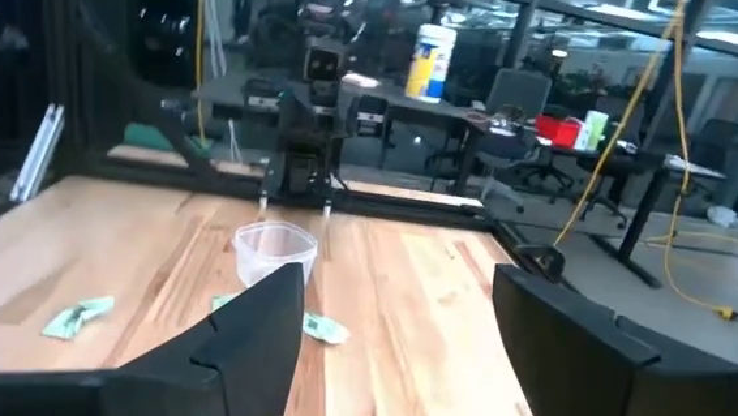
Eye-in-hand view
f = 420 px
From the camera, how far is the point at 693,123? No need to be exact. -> 4.46 metres.
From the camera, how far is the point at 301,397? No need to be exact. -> 0.36 metres.
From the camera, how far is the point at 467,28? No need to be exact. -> 3.71 metres.
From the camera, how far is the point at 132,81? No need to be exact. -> 0.65 metres.
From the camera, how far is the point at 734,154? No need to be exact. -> 4.48 metres.
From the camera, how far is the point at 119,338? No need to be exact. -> 0.37 metres.
